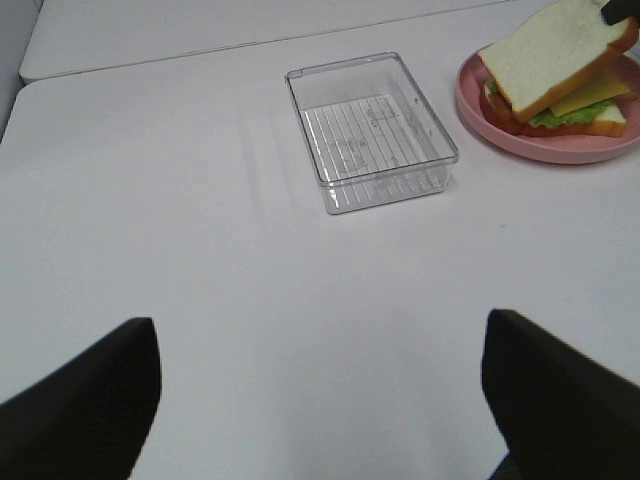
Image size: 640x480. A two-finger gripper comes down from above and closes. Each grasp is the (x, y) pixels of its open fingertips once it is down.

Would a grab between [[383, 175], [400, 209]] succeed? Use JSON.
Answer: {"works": true}

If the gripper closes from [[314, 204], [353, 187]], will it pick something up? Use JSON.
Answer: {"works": false, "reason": "slips"}

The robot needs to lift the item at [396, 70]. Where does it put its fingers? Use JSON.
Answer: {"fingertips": [[395, 123], [442, 114]]}

